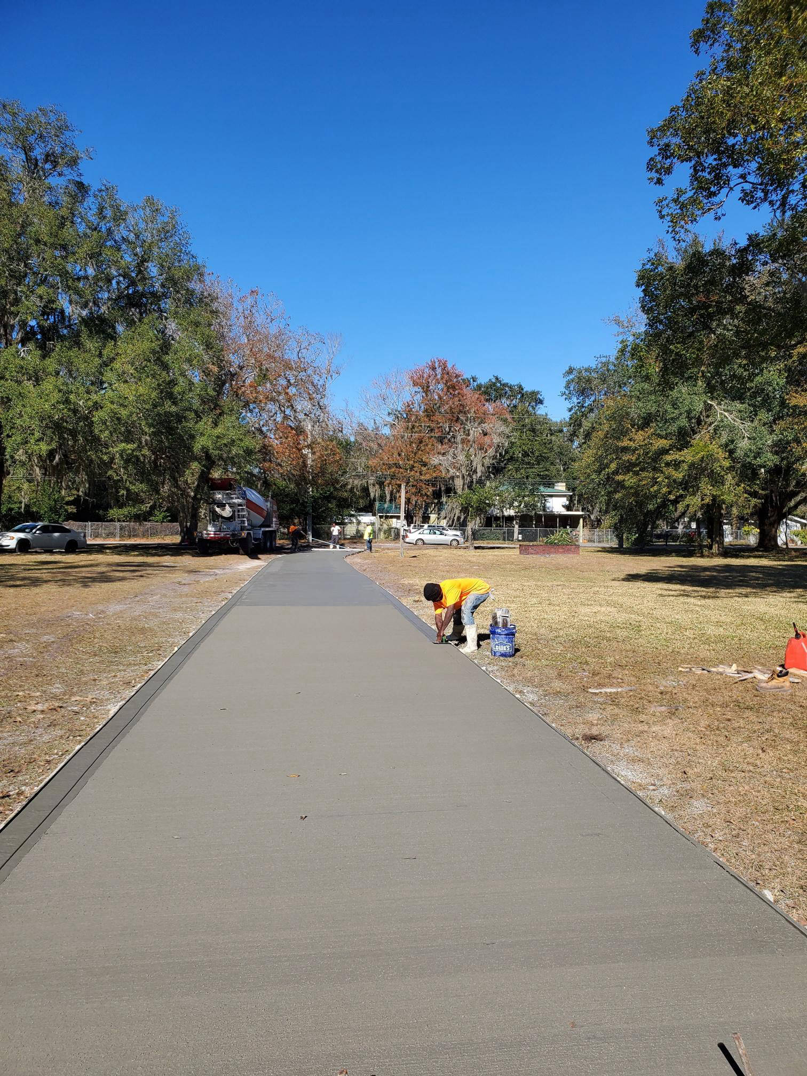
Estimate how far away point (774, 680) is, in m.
8.500
